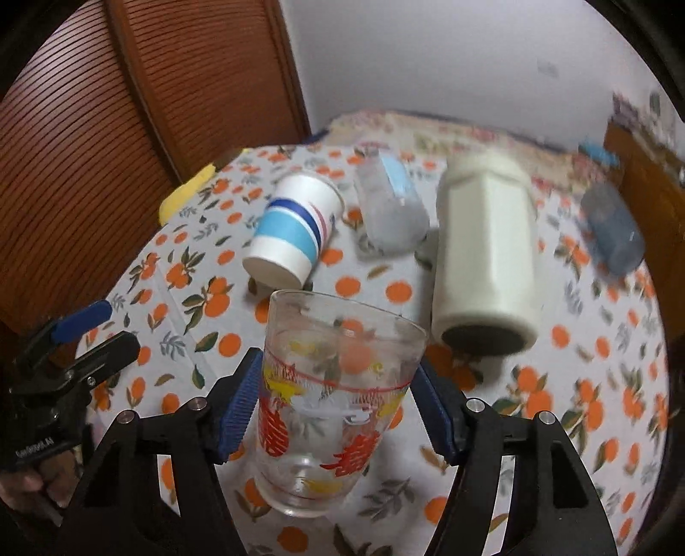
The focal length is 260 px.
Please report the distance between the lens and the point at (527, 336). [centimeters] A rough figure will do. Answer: The range from the camera to the point at (527, 336) is 12 centimeters.
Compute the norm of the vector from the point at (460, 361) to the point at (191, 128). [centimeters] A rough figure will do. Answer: Between the point at (460, 361) and the point at (191, 128), the distance is 91 centimeters.
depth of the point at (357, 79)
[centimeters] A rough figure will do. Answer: Looking through the camera, the point at (357, 79) is about 159 centimeters away.
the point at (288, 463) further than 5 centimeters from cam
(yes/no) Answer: Yes
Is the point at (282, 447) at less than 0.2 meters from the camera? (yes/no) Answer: Yes
